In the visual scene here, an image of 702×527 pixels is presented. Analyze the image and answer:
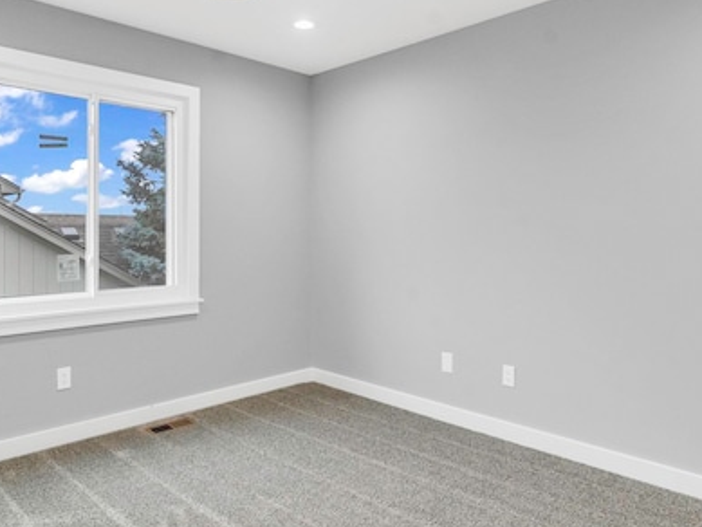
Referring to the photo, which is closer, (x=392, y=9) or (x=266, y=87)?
(x=392, y=9)

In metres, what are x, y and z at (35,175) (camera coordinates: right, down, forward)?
(-1.86, -0.52, 3.17)

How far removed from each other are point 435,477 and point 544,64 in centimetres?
229

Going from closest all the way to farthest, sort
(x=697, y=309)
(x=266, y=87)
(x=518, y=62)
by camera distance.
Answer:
1. (x=697, y=309)
2. (x=518, y=62)
3. (x=266, y=87)

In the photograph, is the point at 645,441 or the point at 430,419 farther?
the point at 430,419

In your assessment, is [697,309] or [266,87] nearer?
[697,309]

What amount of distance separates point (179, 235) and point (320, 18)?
166cm

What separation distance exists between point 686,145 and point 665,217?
350 millimetres

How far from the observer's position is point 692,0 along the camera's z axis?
2616 millimetres

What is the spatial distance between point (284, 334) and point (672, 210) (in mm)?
2726

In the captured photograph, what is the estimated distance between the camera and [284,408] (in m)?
3.86

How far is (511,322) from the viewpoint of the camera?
3387 millimetres

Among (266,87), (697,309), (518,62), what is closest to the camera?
(697,309)

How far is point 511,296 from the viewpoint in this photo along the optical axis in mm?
3376

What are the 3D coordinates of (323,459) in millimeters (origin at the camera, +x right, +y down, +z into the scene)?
(-152, 1030, 3088)

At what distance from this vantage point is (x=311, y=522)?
245cm

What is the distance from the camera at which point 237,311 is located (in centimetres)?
404

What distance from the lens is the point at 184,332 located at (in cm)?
374

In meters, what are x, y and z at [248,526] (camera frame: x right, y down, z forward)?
(-0.43, 1.08, 2.41)

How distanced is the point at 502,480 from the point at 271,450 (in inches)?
47.6

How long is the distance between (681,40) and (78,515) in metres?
3.46

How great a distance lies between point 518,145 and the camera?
3.30 meters

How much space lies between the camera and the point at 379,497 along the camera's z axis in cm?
268
